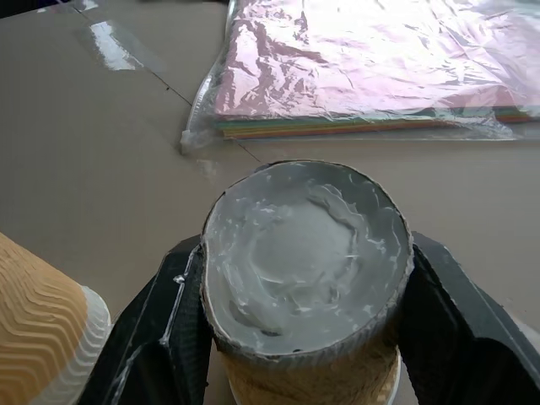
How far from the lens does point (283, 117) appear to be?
0.218 metres

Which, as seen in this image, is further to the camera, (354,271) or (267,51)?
(267,51)

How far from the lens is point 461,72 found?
0.799ft

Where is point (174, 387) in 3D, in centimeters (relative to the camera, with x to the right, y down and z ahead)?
(-1.7, 3.5, 6.2)

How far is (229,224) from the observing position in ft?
0.284

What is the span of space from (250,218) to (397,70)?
0.724 ft

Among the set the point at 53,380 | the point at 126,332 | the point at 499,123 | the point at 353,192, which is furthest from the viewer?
the point at 499,123

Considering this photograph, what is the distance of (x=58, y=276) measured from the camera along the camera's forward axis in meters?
0.131

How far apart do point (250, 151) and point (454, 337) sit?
17.9 cm

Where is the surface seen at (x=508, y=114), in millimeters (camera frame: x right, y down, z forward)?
(157, -56, 211)

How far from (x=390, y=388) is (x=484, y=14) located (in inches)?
13.57

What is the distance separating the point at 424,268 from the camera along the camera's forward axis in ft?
0.235

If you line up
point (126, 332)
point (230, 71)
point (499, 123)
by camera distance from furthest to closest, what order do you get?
point (230, 71) → point (499, 123) → point (126, 332)

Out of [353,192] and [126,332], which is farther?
[353,192]

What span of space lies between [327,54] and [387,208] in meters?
0.222

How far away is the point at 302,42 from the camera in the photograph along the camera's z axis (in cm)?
28.1

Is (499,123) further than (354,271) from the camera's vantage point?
Yes

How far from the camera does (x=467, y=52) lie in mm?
260

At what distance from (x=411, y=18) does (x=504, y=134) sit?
16.1 cm

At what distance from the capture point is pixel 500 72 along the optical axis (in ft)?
0.782

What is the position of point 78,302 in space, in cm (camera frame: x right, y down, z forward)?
(-7.5, 4.1, 13.4)

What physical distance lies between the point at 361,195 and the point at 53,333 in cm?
11.7

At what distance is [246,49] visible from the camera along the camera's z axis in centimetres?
27.7
